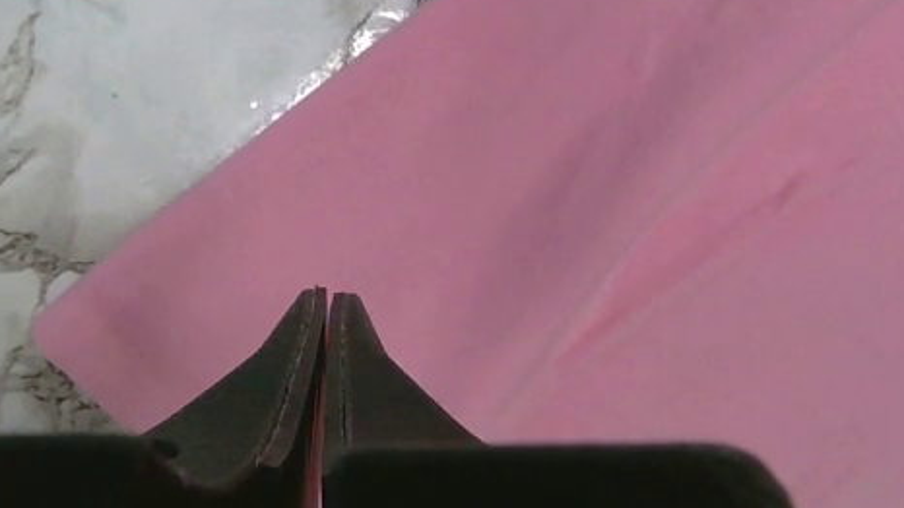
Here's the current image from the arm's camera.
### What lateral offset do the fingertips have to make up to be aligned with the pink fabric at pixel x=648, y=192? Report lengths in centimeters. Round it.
9 centimeters to the right

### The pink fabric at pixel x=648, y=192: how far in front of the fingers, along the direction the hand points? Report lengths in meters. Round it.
0.06 meters

